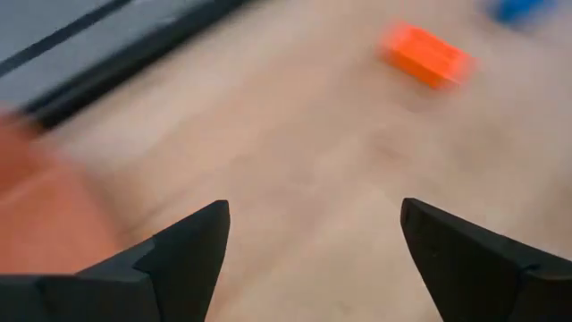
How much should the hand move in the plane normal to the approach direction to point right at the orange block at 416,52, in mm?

100 millimeters to the right, 61 millimeters up

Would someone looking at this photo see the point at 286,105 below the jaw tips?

no

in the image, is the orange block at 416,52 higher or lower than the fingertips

higher

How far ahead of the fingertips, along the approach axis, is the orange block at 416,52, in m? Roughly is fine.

0.17 meters

